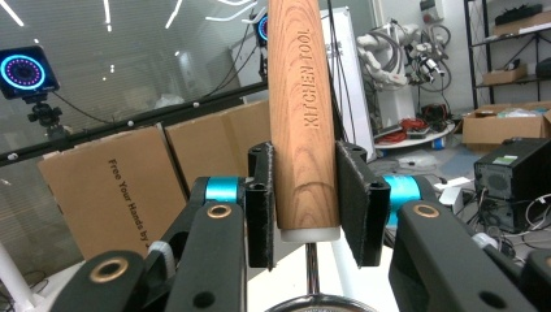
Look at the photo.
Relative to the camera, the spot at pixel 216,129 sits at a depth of 1.89 m.
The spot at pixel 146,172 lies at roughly 1.70 m from the camera.
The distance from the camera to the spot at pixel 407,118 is 2.85 m.
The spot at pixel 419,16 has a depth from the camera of 2.87 m.
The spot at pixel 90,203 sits 1.56 m from the camera.
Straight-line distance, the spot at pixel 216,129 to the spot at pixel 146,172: 0.51 m.
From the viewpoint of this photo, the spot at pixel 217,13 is 2.58 m away.
